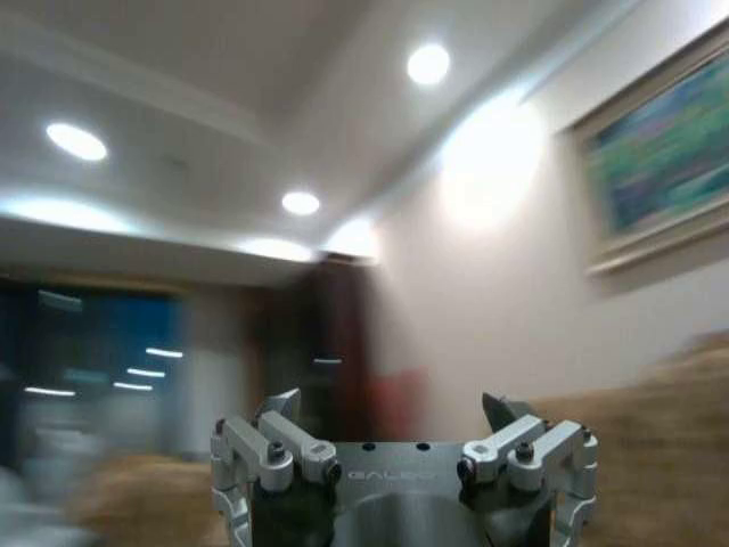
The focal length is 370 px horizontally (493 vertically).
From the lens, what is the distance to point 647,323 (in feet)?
5.033

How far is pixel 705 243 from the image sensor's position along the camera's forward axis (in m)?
1.404

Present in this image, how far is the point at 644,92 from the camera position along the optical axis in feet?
5.049

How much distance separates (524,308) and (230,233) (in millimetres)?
2149

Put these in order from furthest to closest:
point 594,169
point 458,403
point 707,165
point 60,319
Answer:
point 60,319 → point 458,403 → point 594,169 → point 707,165

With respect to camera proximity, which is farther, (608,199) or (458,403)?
(458,403)

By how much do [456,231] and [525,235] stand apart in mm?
462

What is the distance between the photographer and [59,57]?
1.693 m

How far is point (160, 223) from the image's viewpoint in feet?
8.529

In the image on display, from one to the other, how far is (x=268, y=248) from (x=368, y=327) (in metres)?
0.970

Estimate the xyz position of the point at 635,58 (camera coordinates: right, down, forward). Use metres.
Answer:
(1.166, -0.721, 1.585)

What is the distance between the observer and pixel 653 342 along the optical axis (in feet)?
4.989

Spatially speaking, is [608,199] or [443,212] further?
[443,212]

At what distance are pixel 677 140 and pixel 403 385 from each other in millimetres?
1769

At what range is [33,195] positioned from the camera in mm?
2201

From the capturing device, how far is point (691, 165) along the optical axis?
4.689 ft

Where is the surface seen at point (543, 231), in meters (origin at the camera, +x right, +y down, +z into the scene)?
(0.915, -0.189, 1.897)

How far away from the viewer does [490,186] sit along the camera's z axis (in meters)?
2.150

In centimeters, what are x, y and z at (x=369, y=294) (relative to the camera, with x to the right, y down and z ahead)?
(2.8, 8.1, 293.2)

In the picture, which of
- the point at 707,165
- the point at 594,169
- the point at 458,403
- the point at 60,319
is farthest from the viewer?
the point at 60,319

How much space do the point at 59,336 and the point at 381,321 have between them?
8.052ft

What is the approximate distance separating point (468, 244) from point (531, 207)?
41.1 cm
